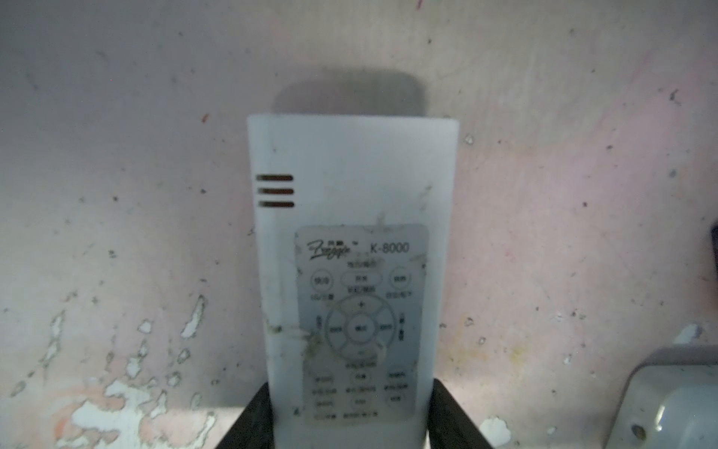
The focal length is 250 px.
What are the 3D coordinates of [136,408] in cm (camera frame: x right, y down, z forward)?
(-7.9, 5.6, 9.2)

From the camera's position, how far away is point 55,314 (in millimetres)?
82

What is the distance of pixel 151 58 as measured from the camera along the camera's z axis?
0.07 meters

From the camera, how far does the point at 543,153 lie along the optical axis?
0.09 meters

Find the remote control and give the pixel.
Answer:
(350, 175)

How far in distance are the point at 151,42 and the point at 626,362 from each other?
0.702 feet

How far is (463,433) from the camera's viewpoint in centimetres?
6.7

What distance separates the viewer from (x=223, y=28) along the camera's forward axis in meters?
0.07

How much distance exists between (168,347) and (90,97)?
7.5cm

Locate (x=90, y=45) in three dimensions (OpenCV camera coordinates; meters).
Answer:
(-0.070, -0.051, 0.068)

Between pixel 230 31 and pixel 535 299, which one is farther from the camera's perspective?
pixel 535 299

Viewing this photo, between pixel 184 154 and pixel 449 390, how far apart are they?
128 mm

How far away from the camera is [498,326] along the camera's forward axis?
0.10 meters

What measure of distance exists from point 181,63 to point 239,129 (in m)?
0.02

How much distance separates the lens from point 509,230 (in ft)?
0.31

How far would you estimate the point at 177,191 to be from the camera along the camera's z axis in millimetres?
78

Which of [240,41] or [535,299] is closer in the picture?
[240,41]
